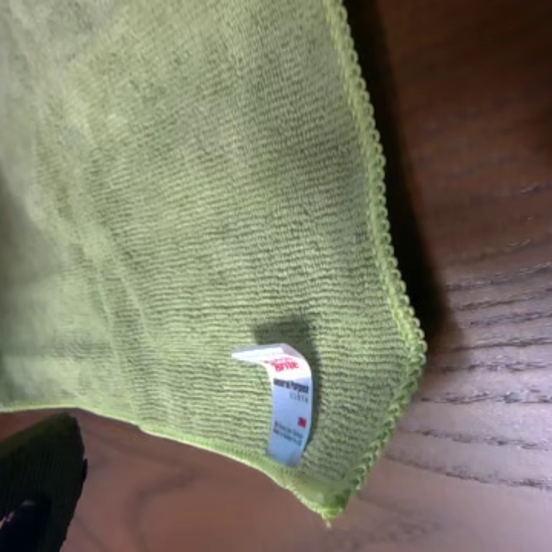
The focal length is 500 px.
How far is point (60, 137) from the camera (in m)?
0.192
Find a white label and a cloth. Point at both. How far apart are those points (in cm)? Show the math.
White label: at (281, 359), depth: about 13.9 cm
Cloth: at (147, 144), depth: about 15.8 cm
Offset across the image: about 7.8 cm
Depth offset = 15.8 - 13.9 = 1.9 cm
Total distance = sqrt(offset across the image^2 + depth offset^2) = sqrt(7.8^2 + 1.9^2) = 8.0 cm
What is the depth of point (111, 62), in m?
0.157
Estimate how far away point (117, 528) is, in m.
0.274
